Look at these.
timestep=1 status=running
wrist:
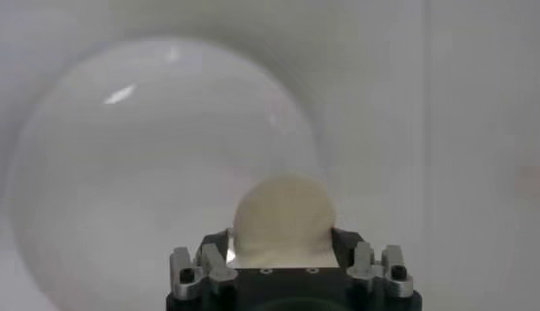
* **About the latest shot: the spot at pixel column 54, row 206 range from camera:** 11.6 in
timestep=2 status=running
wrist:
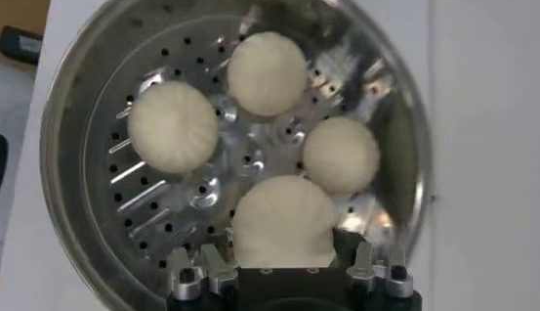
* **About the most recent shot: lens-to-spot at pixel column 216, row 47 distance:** 12.5 in
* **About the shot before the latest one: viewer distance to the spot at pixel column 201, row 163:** 14.0 in
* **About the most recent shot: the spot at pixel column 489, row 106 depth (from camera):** 22.8 in
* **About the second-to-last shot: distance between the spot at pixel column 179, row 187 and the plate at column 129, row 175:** 2.0 in
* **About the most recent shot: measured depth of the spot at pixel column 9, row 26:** 40.6 in
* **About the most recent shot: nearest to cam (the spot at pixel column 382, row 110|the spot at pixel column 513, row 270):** the spot at pixel column 382, row 110
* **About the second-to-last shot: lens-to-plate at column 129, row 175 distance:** 12.9 in
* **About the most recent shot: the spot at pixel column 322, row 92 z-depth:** 13.1 in
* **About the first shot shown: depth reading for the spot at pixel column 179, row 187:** 13.7 in
